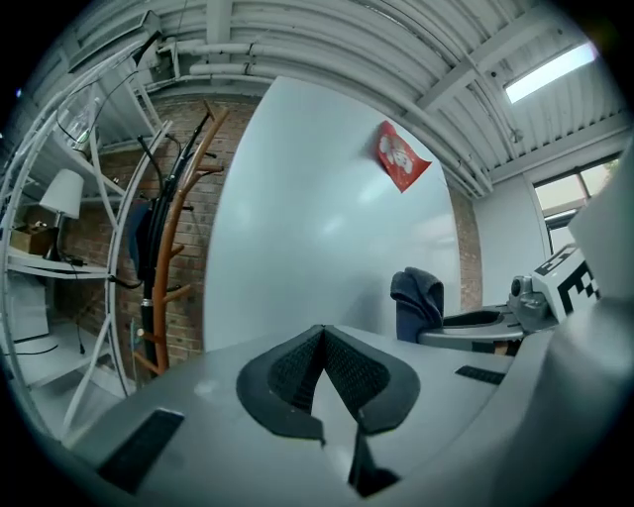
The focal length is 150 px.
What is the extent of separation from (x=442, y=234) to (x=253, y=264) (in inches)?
14.54

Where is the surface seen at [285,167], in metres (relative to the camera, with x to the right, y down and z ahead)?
(-0.042, -0.105, 0.169)

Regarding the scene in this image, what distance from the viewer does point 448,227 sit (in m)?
0.298

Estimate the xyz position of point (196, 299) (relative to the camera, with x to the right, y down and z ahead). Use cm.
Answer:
(-59.0, 22.7, 58.0)

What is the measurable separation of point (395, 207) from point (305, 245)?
0.166m

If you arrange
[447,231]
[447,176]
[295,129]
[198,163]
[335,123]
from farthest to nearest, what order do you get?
[447,176]
[198,163]
[447,231]
[335,123]
[295,129]

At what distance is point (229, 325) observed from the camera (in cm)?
12.6

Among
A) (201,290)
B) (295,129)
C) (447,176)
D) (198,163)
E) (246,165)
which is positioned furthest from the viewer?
(447,176)

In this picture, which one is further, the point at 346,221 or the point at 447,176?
the point at 447,176

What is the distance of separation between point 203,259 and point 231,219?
0.675m

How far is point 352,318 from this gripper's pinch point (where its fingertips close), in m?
0.075

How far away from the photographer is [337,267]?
17.4 centimetres

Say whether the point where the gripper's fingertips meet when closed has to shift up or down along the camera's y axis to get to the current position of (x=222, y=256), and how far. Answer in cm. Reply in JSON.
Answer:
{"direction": "up", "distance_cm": 4.9}

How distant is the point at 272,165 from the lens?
163 millimetres

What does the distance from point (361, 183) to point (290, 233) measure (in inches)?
5.13

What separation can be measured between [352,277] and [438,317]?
0.341 ft

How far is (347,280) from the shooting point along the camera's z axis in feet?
0.578

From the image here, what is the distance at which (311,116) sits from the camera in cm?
19.6

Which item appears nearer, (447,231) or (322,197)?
(322,197)

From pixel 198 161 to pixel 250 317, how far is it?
1.624 feet

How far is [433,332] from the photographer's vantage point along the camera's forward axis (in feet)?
0.386

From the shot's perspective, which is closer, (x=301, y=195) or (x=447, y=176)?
(x=301, y=195)

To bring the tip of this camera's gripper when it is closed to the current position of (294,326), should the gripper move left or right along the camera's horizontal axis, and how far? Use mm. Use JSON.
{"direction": "left", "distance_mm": 35}

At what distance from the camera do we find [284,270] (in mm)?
153

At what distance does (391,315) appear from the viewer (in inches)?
7.65

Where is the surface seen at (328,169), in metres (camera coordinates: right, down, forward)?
(0.011, -0.113, 0.189)

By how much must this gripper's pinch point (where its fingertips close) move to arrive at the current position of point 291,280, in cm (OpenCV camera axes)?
(-3.8, -2.3, 4.4)
